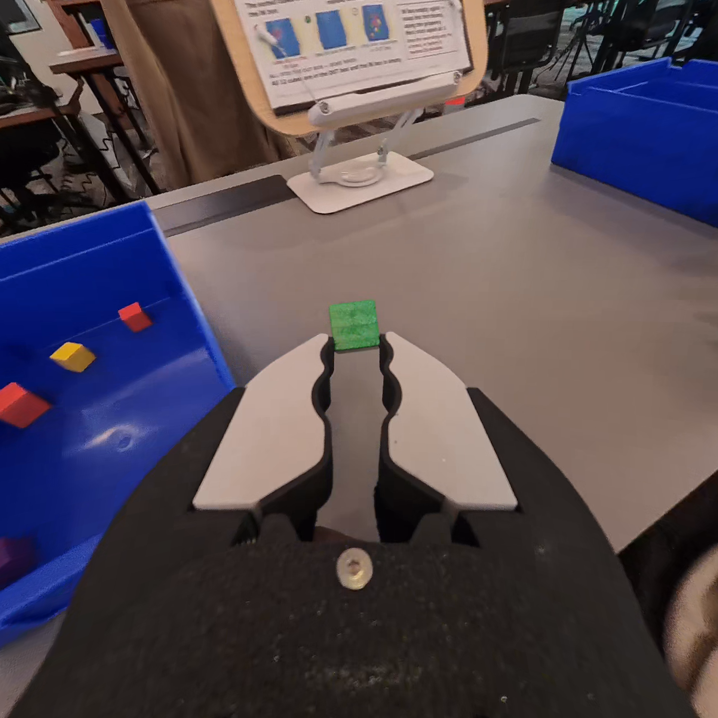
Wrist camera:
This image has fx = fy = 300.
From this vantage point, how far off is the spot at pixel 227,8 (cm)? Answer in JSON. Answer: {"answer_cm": 30.7}
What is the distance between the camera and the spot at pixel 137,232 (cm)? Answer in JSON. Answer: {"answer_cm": 31.3}
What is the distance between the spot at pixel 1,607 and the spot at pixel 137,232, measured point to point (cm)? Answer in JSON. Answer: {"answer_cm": 30.7}
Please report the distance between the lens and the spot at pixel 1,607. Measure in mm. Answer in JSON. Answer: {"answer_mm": 146}
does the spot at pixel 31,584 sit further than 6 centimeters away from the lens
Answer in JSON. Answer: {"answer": true}
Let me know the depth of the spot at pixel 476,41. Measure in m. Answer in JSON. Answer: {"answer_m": 0.407}
